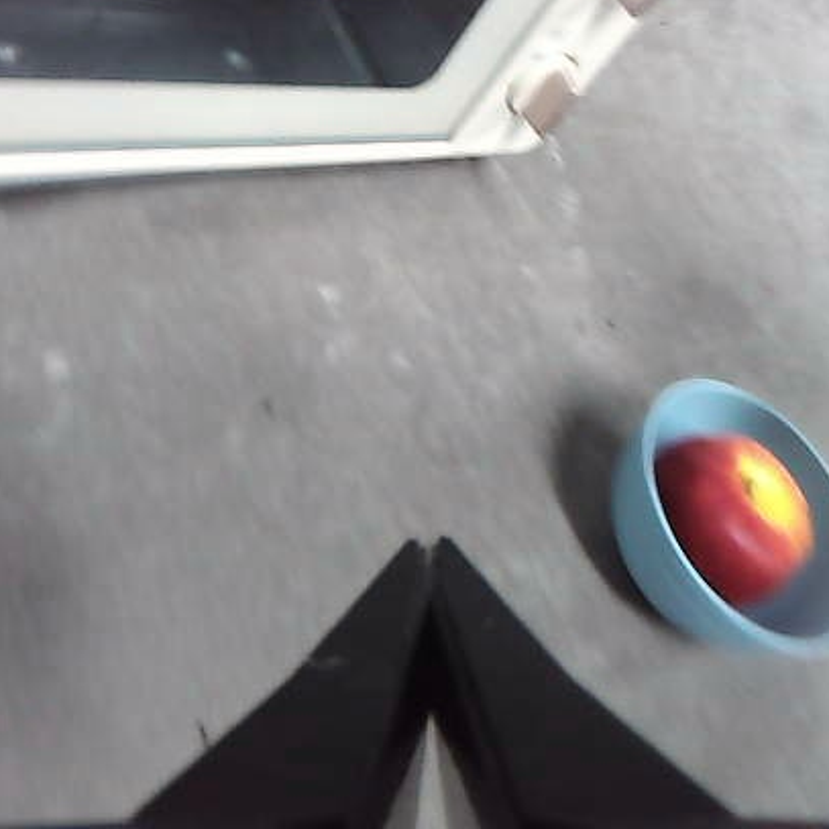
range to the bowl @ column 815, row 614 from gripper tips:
34.0 centimetres.
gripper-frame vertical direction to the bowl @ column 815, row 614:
Down.
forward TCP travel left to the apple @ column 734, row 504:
24.6 centimetres.
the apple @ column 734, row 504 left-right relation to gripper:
Right.
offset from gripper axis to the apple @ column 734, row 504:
Right by 13.0 centimetres, then down by 13.6 centimetres.
